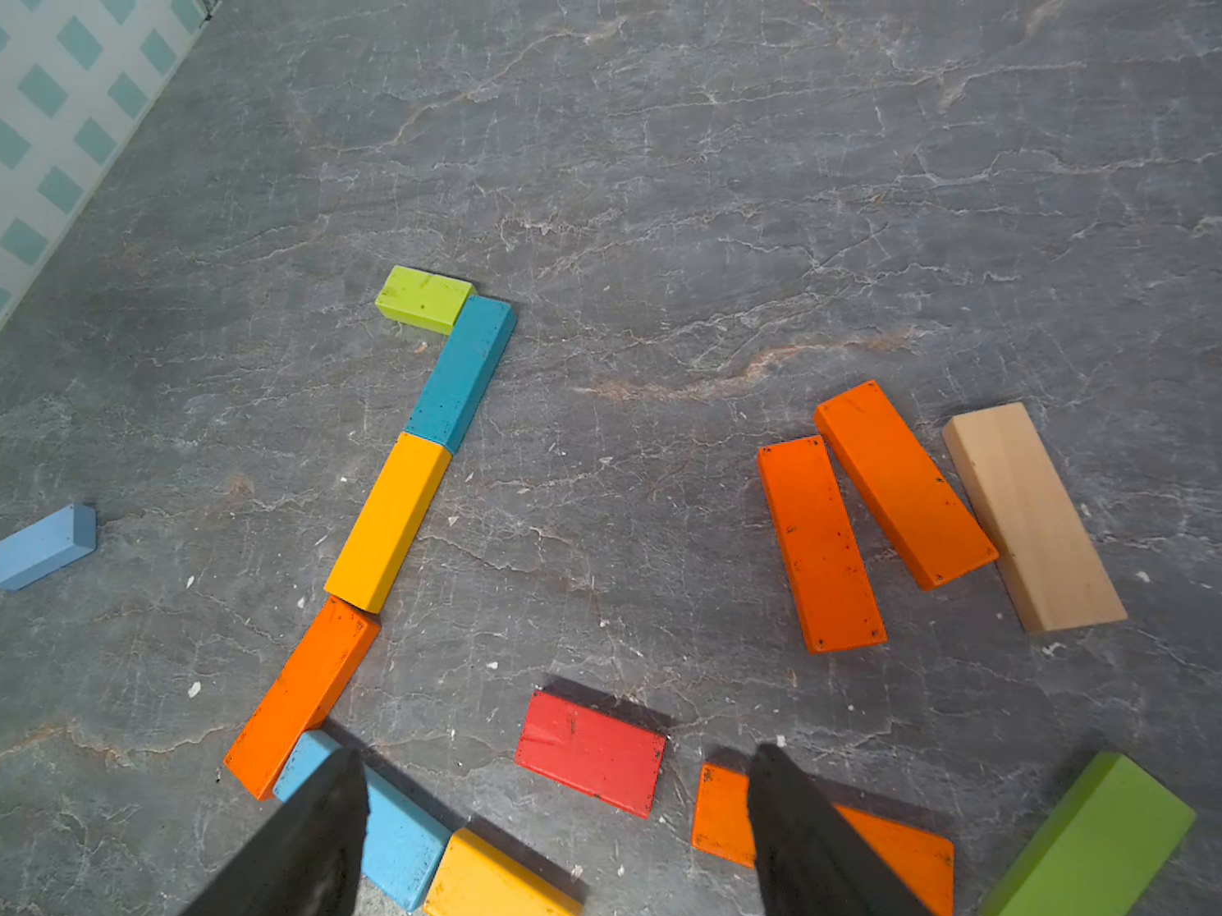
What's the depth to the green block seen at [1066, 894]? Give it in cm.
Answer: Estimated at 19.0 cm.
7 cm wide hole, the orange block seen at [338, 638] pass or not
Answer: Yes.
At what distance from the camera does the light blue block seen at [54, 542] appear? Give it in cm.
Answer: About 34.6 cm from the camera.
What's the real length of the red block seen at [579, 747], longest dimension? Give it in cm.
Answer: It's about 6.0 cm long.
